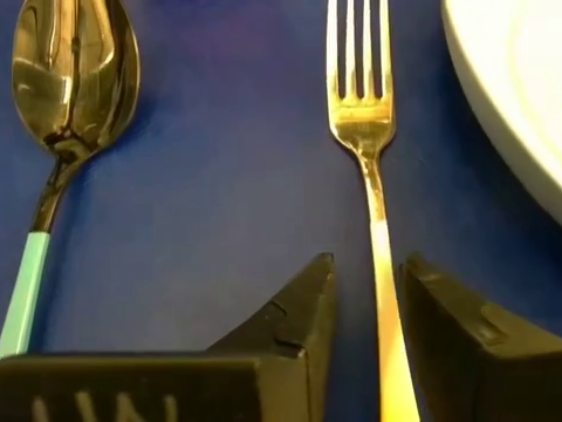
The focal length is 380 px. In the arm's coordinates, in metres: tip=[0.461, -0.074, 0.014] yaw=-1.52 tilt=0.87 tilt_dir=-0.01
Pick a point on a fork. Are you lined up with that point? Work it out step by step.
Fork: at (364, 140)
Where the gripper would land if lowered straight down: (373, 281)
Gap right in the image ≈ -0.001 m
Gap up in the image ≈ 0.050 m
Image right, in the arm's axes = (cos(yaw), sin(yaw)) = (cos(-1.52), sin(-1.52)) = (0.051, -0.999)
Image up, in the arm's axes = (-sin(yaw), cos(yaw)) = (0.999, 0.051)
Move = gap right × image right + gap up × image up = -0.001 × (0.051, -0.999) + 0.050 × (0.999, 0.051) = (0.050, 0.004) m
New position = tip + move = (0.461, -0.074) + (0.050, 0.004) = (0.511, -0.070) m
Distance to move = √(0.050² + 0.004²) = 0.050 m
Lined up (within 0.02 m)? 0.050 ≥ 0.02, so no
